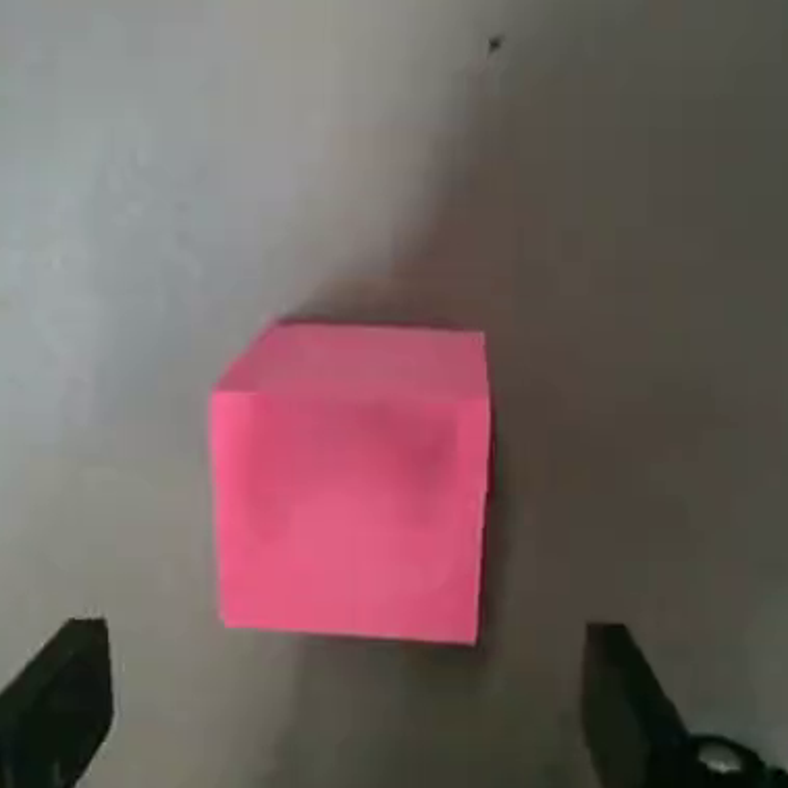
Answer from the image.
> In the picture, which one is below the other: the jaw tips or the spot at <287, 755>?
The spot at <287, 755>.
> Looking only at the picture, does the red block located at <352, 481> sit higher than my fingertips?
Yes.
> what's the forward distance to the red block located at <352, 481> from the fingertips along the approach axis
0.8 inches.
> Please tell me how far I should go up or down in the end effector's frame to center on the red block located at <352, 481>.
Up 1.0 inches.
